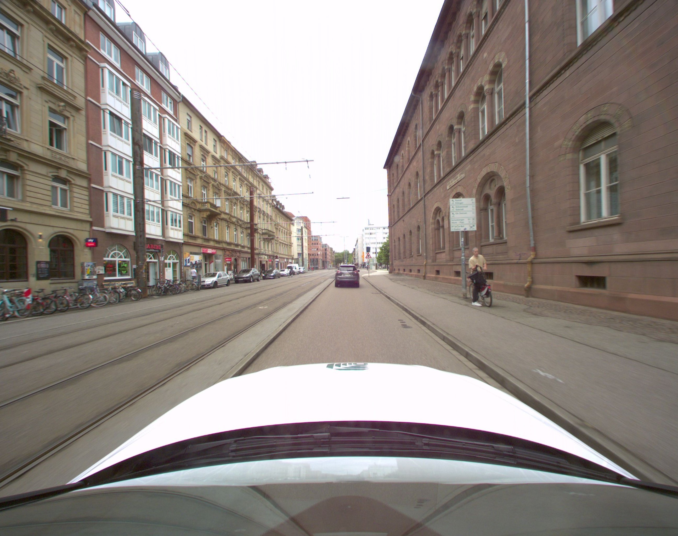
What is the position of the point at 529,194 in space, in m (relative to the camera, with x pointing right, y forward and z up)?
(6.78, 9.25, 2.58)

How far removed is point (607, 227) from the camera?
674cm

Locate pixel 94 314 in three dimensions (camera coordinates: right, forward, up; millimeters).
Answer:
(-8341, 8481, -1577)

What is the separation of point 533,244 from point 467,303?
3716mm

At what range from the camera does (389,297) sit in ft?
40.1

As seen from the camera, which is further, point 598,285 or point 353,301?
point 353,301

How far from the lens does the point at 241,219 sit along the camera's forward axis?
39.4 metres

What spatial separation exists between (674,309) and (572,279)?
8.46ft

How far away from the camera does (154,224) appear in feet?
69.2

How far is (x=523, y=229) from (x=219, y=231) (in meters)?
32.3

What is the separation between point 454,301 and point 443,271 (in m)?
9.82

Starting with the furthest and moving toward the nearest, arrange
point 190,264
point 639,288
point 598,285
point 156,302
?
1. point 190,264
2. point 156,302
3. point 598,285
4. point 639,288

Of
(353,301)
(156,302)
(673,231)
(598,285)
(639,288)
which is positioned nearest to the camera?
(673,231)

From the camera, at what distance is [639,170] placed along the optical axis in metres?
5.97

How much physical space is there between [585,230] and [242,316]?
1011 centimetres

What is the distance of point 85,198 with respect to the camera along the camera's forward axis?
52.4ft

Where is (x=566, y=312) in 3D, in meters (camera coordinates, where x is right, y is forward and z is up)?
(5.53, 6.28, -1.12)

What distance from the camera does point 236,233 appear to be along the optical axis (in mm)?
37805

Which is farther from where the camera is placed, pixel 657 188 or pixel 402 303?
pixel 402 303

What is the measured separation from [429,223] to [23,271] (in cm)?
2548

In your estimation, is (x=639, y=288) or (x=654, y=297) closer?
(x=654, y=297)

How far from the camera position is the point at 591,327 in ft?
15.8

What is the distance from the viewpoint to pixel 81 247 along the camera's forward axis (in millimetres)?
15661
